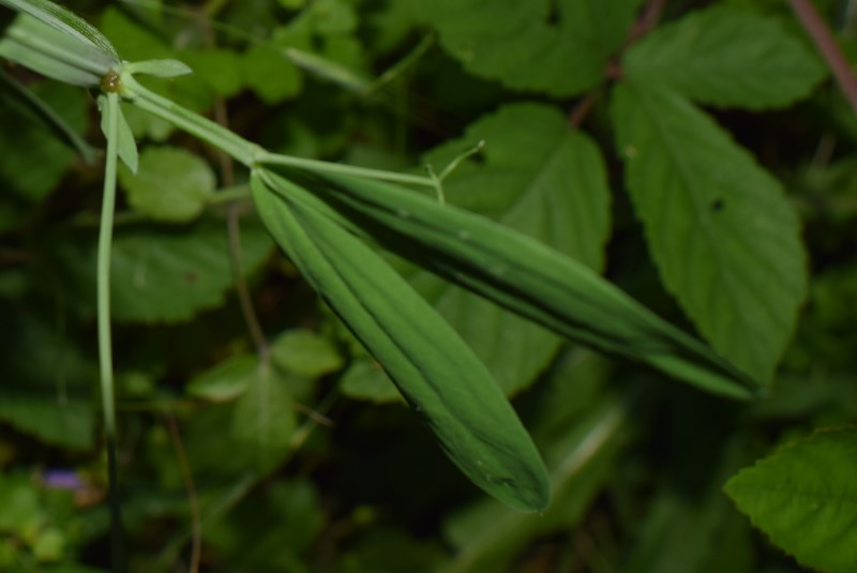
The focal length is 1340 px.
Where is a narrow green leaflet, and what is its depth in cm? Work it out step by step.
Position in the image: (523, 279)
Edges: (295, 172), (757, 388)
Span in pixels = sqrt((757 - 295)**2 + (388 - 172)**2) = 510 px
True span ~ 7.0 cm
Depth = focal length * true span / span in pixels = 1340 * 7.0 / 510 = 18.4 cm
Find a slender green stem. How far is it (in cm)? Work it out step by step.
Position in the image: (104, 260)
Edges: (107, 434), (110, 93)
Span in pixels = sqrt((110 - 107)**2 + (434 - 93)**2) = 341 px
True span ~ 5.0 cm
Depth = focal length * true span / span in pixels = 1340 * 5.0 / 341 = 19.6 cm
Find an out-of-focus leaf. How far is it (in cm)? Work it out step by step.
Position in the image: (712, 226)
Edges: (635, 85), (779, 357)
Span in pixels = sqrt((779 - 635)**2 + (357 - 85)**2) = 308 px
True span ~ 7.0 cm
Depth = focal length * true span / span in pixels = 1340 * 7.0 / 308 = 30.5 cm
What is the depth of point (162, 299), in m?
0.335
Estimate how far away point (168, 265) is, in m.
0.337
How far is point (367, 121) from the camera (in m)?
0.378
